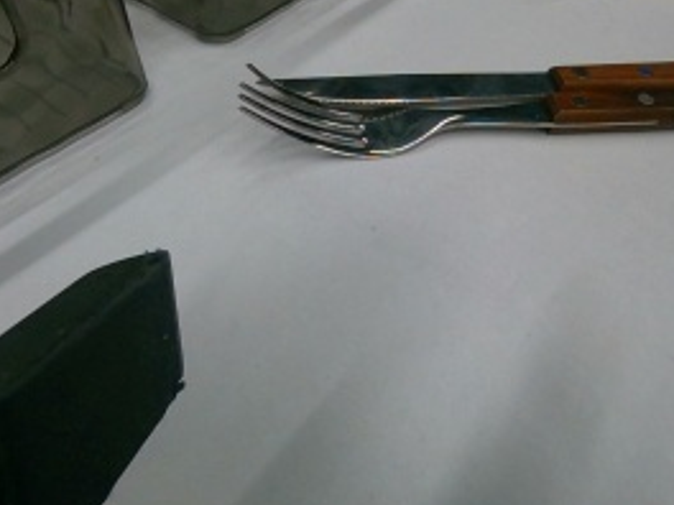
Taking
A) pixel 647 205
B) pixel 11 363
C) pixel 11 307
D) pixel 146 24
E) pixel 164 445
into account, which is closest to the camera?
pixel 11 363

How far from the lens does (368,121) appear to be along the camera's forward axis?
0.616ft

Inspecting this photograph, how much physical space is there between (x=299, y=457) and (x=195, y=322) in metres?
0.044

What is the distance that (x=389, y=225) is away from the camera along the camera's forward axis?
16.7cm

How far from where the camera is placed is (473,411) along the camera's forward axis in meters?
0.134

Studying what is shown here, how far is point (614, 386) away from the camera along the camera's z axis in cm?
13.7

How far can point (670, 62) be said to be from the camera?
7.82 inches

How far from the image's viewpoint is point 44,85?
0.547 feet

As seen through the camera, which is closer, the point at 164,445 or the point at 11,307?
the point at 164,445

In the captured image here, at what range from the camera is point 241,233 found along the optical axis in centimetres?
16.5

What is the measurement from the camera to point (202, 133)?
0.189 metres

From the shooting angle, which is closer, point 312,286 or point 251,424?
point 251,424

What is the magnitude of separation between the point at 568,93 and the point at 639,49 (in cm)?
6.4

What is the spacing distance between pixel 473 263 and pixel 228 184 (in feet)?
0.258

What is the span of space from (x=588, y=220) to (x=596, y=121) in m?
0.043

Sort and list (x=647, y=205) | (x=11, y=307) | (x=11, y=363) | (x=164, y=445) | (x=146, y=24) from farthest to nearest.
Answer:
(x=146, y=24), (x=647, y=205), (x=11, y=307), (x=164, y=445), (x=11, y=363)

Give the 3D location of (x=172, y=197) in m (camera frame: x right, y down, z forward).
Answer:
(-0.049, -0.017, 0.173)

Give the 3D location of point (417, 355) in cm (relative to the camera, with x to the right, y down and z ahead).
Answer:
(2.1, 2.6, 14.2)

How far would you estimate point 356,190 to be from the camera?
0.174 meters

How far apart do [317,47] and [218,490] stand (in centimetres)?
16.3

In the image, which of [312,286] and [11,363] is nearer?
[11,363]

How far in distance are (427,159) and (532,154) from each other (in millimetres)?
37

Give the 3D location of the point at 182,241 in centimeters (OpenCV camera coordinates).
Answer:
(-4.3, -0.3, 16.3)
